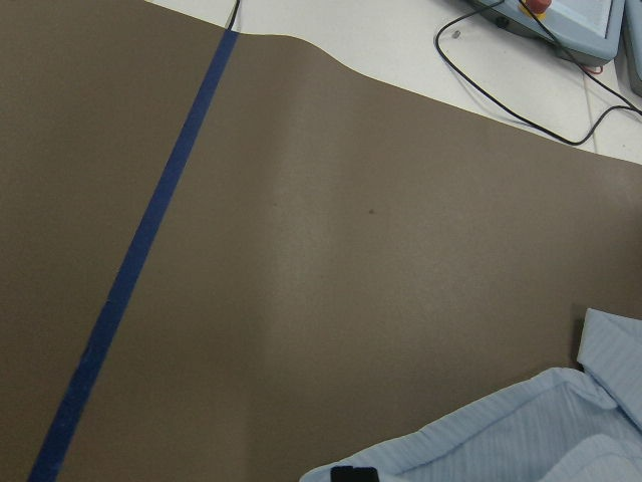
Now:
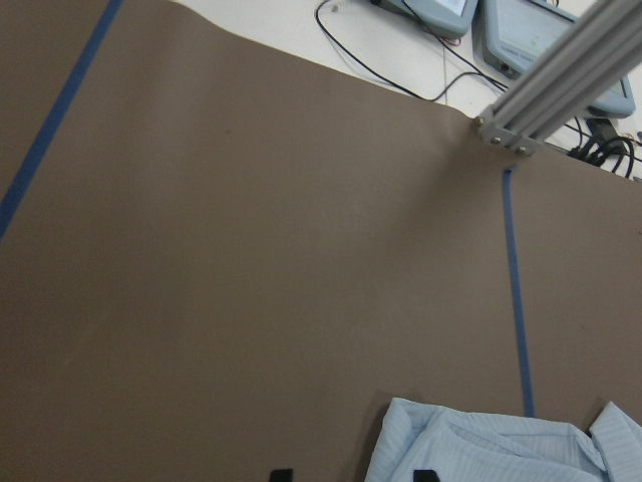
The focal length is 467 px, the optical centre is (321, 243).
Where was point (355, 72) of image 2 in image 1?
[487, 111]
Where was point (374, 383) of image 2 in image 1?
out of view
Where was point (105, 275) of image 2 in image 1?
out of view
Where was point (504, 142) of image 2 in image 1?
out of view
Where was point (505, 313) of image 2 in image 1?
out of view
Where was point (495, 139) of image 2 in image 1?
out of view
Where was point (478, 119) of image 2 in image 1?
out of view
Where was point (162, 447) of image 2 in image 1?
out of view
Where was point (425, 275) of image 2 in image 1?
out of view
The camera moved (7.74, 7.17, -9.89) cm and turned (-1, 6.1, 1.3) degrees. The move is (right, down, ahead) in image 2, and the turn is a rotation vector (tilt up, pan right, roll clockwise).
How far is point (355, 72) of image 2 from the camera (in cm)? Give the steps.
Match in image 1: (487, 111)
Lens distortion: small
Without the rotation = (487, 111) rotated by (1, -6.1, -1.3) degrees = (431, 103)
Parallax in x = 431 − 355 = 76 px
Pixels from centre = 431 − 321 = 110 px
Depth = (focal length × move right − pixels from centre × move ahead) ÷ parallax = (467 × 7.74 − 110 × (-9.89)) ÷ 76 = (3614.58 − (-1087.9)) ÷ 76 = 4702.48 ÷ 76 = 61.9 cm
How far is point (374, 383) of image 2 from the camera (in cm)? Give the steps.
Match in image 1: out of view, so can't triangulate
Depth ≈ 33.1 cm
